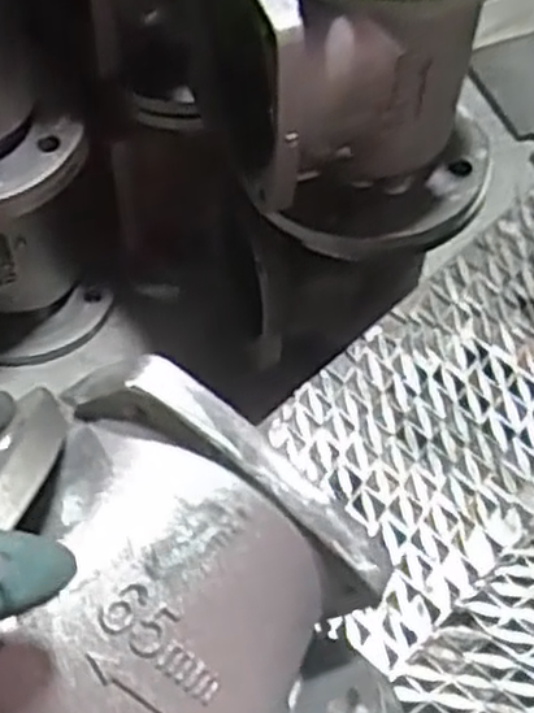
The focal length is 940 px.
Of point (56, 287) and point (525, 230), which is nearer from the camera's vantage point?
point (525, 230)

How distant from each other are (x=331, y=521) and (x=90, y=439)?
0.102m

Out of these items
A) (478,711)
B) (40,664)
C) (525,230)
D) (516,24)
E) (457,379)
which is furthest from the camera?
(516,24)

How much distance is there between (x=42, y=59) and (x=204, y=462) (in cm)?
53.3

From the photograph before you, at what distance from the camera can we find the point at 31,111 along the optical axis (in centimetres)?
77.2

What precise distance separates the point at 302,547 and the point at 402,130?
14.59 inches

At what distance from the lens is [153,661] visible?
1.087ft

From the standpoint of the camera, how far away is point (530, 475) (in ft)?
1.985

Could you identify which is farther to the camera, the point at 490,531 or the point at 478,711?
the point at 490,531

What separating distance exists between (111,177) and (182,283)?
4.92 inches

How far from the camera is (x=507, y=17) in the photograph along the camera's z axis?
126.8 centimetres

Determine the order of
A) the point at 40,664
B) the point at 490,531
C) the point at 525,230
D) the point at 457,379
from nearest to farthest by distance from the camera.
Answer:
the point at 40,664 < the point at 490,531 < the point at 457,379 < the point at 525,230

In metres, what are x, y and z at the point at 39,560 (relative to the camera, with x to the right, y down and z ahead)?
(-0.069, 0.061, 0.275)

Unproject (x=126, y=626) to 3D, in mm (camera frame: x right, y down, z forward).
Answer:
(-51, 98, 329)

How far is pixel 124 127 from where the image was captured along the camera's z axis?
83.4 centimetres

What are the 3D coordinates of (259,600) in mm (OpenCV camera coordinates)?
(-3, 94, 357)

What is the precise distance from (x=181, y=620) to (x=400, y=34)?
40.2cm

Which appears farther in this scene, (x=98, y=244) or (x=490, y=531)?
(x=98, y=244)

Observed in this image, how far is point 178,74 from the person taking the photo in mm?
785

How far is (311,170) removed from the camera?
0.722 m

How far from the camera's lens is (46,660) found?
0.314 metres

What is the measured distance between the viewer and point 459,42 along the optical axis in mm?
625

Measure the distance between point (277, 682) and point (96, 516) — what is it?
0.326 ft
